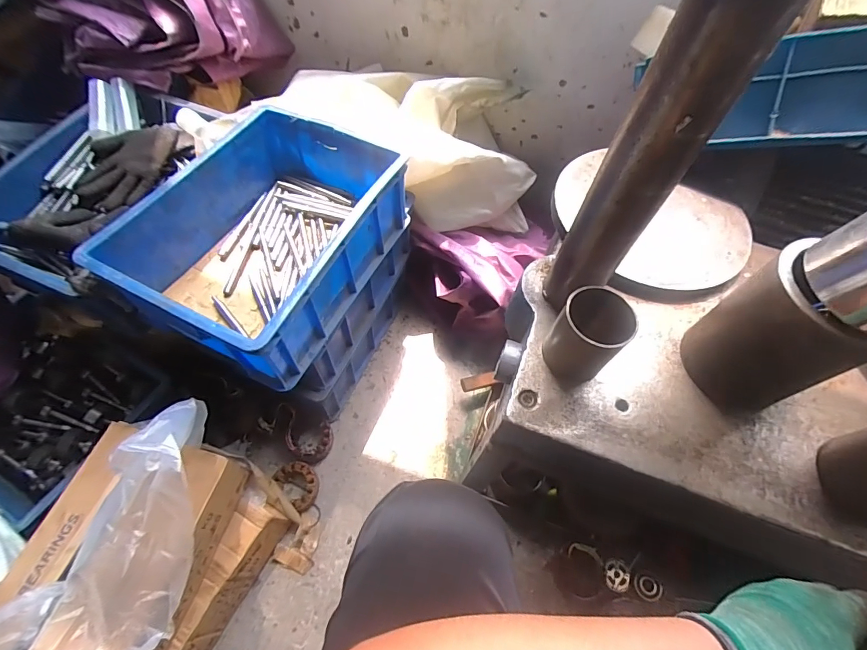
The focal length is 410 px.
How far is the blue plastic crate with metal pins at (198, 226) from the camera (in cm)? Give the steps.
Edge pixels: (176, 329), (373, 143)
Physical span: about 42.6 cm
Apparent span = sqrt((373 - 176)^2 + (329 - 143)^2) = 271 px
Distance from the camera = focal length * physical span / apparent span = 410 * 42.6 / 271 = 64.5 cm
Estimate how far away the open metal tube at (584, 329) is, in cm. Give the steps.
Edge pixels: (625, 298), (551, 373)
Physical span: about 11.1 cm
Apparent span = sqrt((625 - 551)^2 + (373 - 298)^2) = 105 px
Distance from the camera = focal length * physical span / apparent span = 410 * 11.1 / 105 = 43.3 cm
